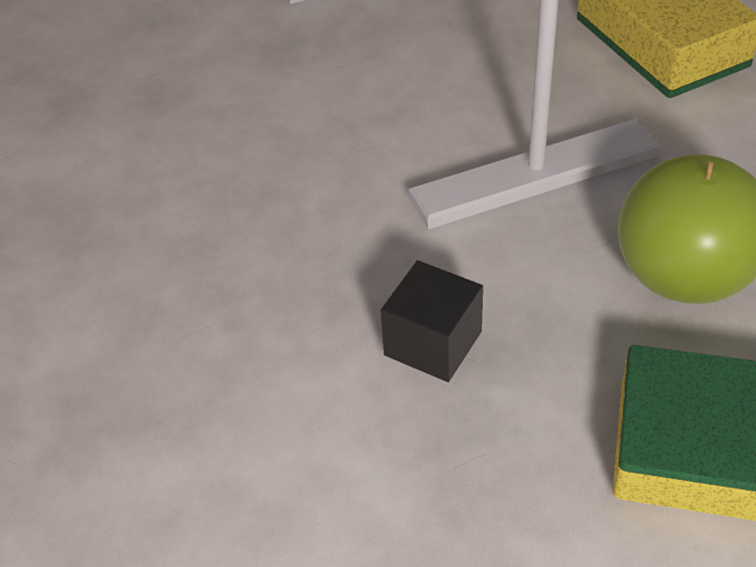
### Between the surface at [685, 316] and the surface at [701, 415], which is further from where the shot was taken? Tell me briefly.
I think the surface at [685, 316].

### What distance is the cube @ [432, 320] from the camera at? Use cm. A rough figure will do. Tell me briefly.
Its depth is about 56 cm.

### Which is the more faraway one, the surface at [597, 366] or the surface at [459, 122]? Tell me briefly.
the surface at [459, 122]

